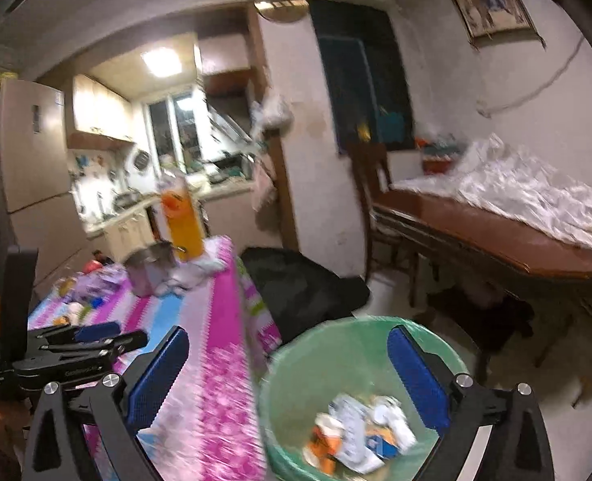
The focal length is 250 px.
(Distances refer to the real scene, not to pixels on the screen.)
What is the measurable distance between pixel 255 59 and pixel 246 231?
124.3 centimetres

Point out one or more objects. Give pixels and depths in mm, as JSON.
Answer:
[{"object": "green bin", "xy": [313, 357], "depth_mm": 327}]

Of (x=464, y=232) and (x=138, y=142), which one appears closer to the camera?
(x=464, y=232)

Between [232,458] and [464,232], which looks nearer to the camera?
[232,458]

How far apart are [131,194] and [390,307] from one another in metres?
3.111

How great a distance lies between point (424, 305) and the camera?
1.374 m

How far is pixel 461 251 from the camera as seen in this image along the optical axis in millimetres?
510

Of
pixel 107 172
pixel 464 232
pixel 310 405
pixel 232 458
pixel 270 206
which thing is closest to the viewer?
pixel 232 458

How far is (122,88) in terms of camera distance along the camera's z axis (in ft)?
6.761

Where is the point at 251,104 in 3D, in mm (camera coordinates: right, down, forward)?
(-395, -1246, 1996)

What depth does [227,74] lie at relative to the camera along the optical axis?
152.1 cm

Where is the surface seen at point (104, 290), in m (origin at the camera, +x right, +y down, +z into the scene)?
(-0.511, 0.126, 0.511)

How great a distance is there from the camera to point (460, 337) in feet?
3.378

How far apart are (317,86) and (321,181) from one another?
2.136ft

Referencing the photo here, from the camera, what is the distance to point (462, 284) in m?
1.079

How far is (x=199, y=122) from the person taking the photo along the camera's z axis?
316.3 centimetres

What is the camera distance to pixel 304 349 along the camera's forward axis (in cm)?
32.0

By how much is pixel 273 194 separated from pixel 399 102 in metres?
1.321
